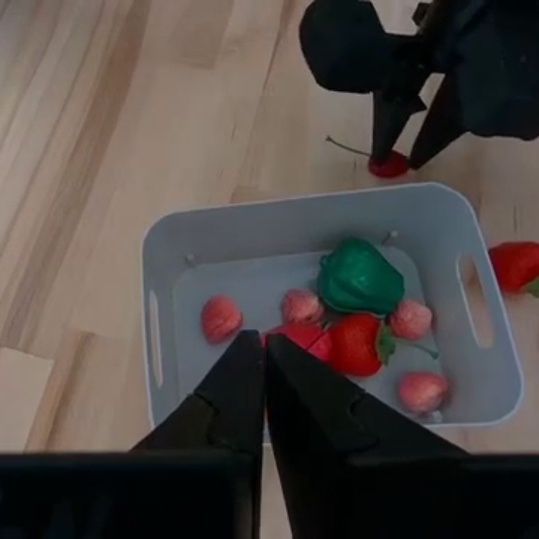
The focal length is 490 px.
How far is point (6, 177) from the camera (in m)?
0.393
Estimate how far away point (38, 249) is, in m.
0.371
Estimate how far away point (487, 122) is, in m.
0.248
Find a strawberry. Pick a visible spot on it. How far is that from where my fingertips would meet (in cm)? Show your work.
Where the fingertips would meet: at (262, 359), depth: about 11.0 cm
Strawberry: at (524, 262), depth: about 32.0 cm
Forward = object depth - fingertip depth = 32.0 - 11.0 = 21.0 cm
Right of the fingertips: about 19.4 cm
Down from the fingertips: about -2.7 cm
Distance = sqrt(forward^2 + right^2 + down^2) = sqrt(21.0^2 + 19.4^2 + (-2.7)^2) = 28.7 cm
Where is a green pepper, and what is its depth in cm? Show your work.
Position in the image: (358, 282)
Opposite edges: (320, 272), (402, 280)
Size in the image = sqrt((402 - 320)^2 + (280 - 272)^2) = 82 px
True size: about 5.4 cm
Distance = focal length * true size / size in the image = 490 * 5.4 / 82 = 32.3 cm
